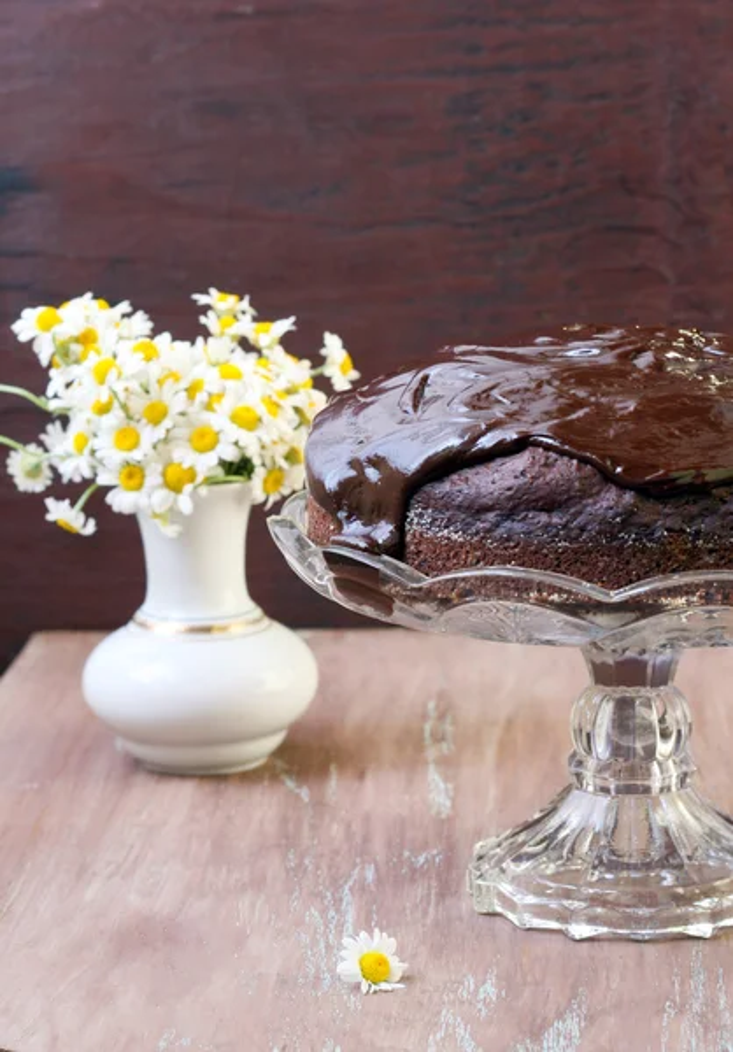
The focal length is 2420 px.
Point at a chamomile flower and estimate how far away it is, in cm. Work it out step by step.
Location: (370, 963)
Edge pixels: (342, 944), (404, 984)
Span in pixels = √((404 - 342)² + (984 - 944)²) = 74 px
Physical span ≈ 2.4 cm
Depth = focal length × physical span / span in pixels = 2420 × 2.4 / 74 = 78.5 cm
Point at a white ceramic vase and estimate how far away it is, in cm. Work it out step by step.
Location: (202, 653)
Edge pixels: (195, 772), (213, 488)
Span in pixels = √((213 - 195)² + (772 - 488)²) = 285 px
Physical span ≈ 11.4 cm
Depth = focal length × physical span / span in pixels = 2420 × 11.4 / 285 = 96.8 cm
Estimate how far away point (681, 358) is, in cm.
82.0
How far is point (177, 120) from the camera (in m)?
1.180
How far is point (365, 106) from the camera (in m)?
1.175
